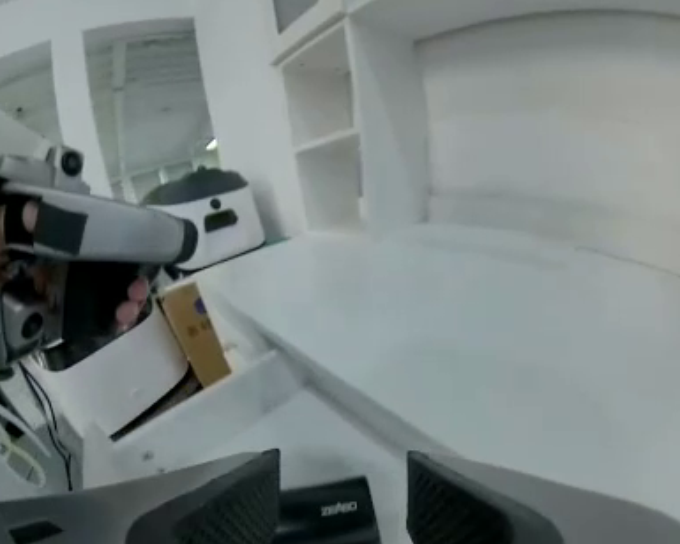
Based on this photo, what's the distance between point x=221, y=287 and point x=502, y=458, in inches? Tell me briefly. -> Taking depth into account, point x=221, y=287 and point x=502, y=458 are 20.5 inches apart.
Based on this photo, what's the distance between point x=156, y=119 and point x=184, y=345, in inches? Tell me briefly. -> Taking depth into account, point x=156, y=119 and point x=184, y=345 are 174.2 inches apart.
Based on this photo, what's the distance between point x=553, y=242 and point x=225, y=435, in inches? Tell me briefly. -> Taking depth into account, point x=553, y=242 and point x=225, y=435 are 27.6 inches apart.
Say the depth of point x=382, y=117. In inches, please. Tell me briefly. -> Point x=382, y=117 appears at a camera distance of 23.0 inches.
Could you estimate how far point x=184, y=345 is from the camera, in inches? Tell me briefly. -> Point x=184, y=345 is at a depth of 34.7 inches.
